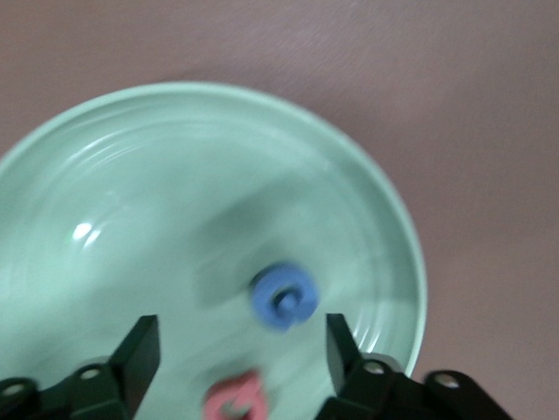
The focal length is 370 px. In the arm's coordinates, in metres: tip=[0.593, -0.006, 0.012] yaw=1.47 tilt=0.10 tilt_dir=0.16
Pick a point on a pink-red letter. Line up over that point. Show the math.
Pink-red letter: at (233, 397)
Spot straight below the gripper: (242, 310)
Error right in the image ≈ -0.005 m
Error up in the image ≈ -0.047 m
Image right, in the arm's axes = (cos(yaw), sin(yaw)) = (cos(1.47), sin(1.47)) = (0.101, 0.995)
Image up, in the arm's axes = (-sin(yaw), cos(yaw)) = (-0.995, 0.101)
Move = error right * image right + error up * image up = -0.005 * (0.101, 0.995) + (-0.047) * (-0.995, 0.101) = (0.046, -0.010) m
New position = tip + move = (0.593, -0.006) + (0.046, -0.010) = (0.639, -0.016) m
Distance to move = sqrt(0.046^2 + (-0.010)^2) = 0.047 m
Already lined up (within 0.02 m)? 0.047 >= 0.02, so no
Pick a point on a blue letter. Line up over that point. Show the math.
Blue letter: at (284, 297)
Spot straight below the gripper: (242, 310)
Error right in the image ≈ 0.020 m
Error up in the image ≈ 0.008 m
Image right, in the arm's axes = (cos(yaw), sin(yaw)) = (cos(1.47), sin(1.47)) = (0.101, 0.995)
Image up, in the arm's axes = (-sin(yaw), cos(yaw)) = (-0.995, 0.101)
Move = error right * image right + error up * image up = 0.020 * (0.101, 0.995) + 0.008 * (-0.995, 0.101) = (-0.006, 0.021) m
New position = tip + move = (0.593, -0.006) + (-0.006, 0.021) = (0.587, 0.015) m
Distance to move = sqrt((-0.006)^2 + 0.021^2) = 0.022 m
Already lined up (within 0.02 m)? 0.022 >= 0.02, so no
